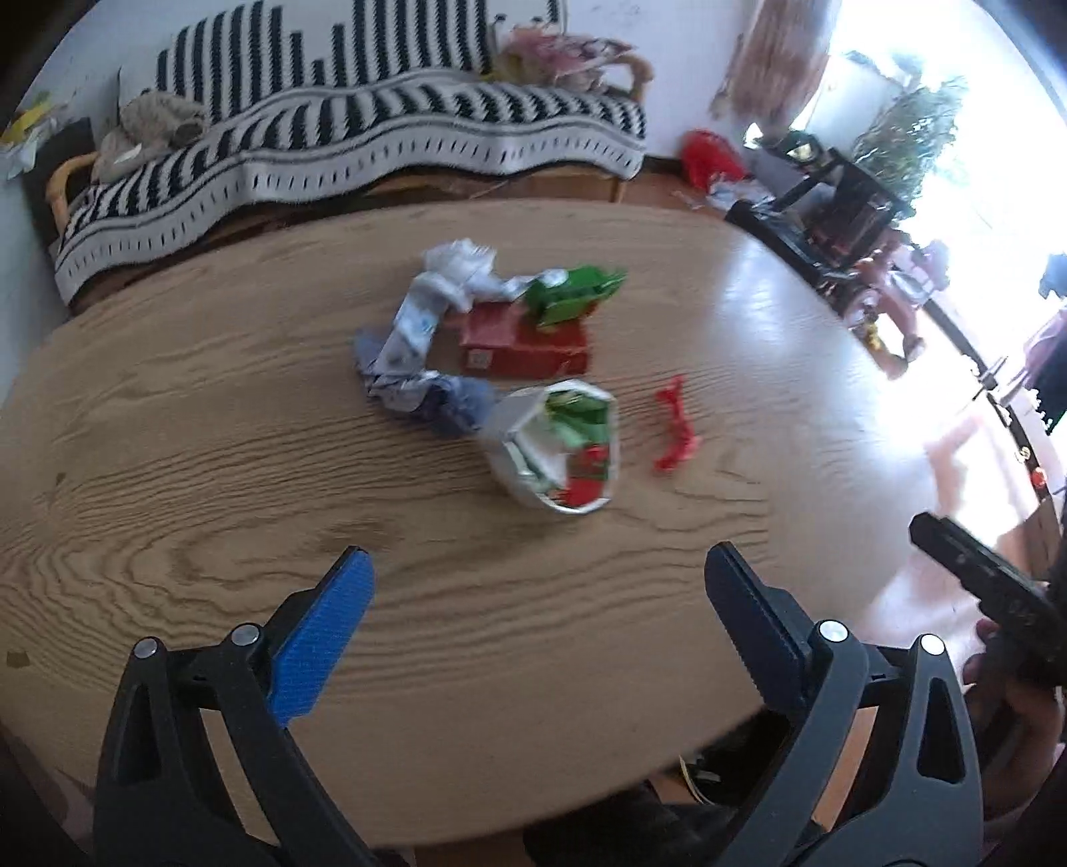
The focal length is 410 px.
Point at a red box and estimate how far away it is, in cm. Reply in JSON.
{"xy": [501, 341], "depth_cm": 25.9}
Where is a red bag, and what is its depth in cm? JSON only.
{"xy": [709, 155], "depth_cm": 170.2}
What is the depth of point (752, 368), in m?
0.326
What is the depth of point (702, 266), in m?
0.416
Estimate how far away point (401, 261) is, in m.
0.341
